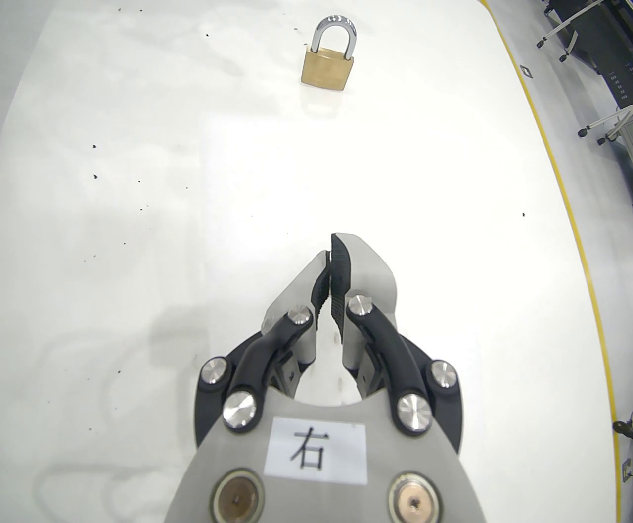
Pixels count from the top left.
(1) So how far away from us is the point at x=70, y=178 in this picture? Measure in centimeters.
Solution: about 16.7 cm
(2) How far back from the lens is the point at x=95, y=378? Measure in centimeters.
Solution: about 14.0 cm
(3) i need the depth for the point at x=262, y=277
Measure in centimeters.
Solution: about 18.0 cm
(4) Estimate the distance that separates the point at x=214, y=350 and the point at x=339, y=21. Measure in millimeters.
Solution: about 273 mm
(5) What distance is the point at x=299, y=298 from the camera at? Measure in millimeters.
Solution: about 88 mm
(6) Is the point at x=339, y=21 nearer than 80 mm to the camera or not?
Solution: no
